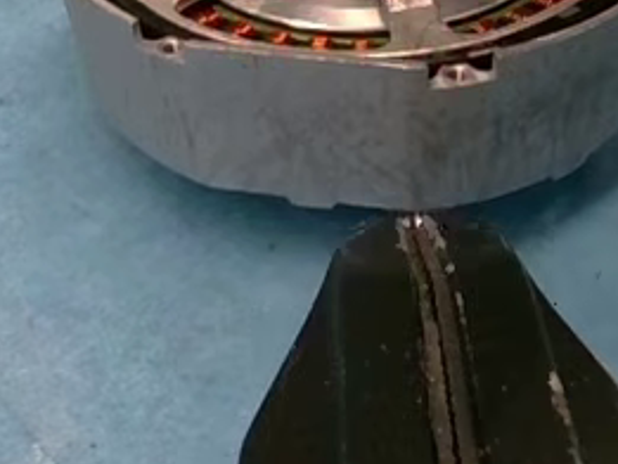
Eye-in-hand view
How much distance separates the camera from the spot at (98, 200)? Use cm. 14.1 cm
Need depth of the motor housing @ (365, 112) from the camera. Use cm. 11.3 cm
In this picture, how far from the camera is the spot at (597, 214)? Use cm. 13.4 cm
